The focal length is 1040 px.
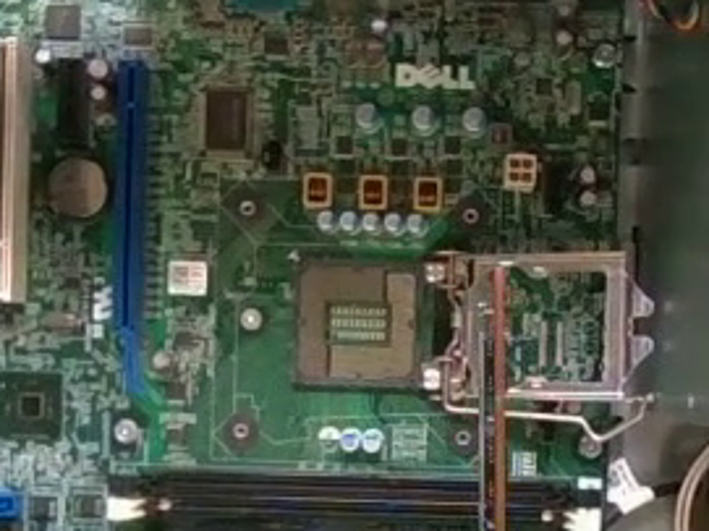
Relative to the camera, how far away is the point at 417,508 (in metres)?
0.339

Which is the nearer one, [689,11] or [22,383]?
[689,11]

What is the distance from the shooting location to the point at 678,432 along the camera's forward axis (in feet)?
1.151

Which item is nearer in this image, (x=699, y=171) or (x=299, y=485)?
(x=699, y=171)

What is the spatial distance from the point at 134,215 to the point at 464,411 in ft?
0.416

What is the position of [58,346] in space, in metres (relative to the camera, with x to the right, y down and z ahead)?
(-0.100, 0.028, 0.356)

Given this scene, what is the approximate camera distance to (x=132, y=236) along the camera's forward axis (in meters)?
0.349

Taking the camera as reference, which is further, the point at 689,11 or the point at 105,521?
the point at 105,521

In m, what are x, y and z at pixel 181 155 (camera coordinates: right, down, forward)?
(-0.058, -0.036, 0.359)

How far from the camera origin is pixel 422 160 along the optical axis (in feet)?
1.159

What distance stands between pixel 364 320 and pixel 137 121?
0.327 feet

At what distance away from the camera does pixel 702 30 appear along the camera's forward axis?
28.7 cm

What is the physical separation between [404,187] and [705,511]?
0.149 m

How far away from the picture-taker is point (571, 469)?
341 millimetres

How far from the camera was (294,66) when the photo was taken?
1.179 feet

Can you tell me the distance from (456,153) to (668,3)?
8.5 cm

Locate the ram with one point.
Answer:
(495, 451)

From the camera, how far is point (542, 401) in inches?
13.26
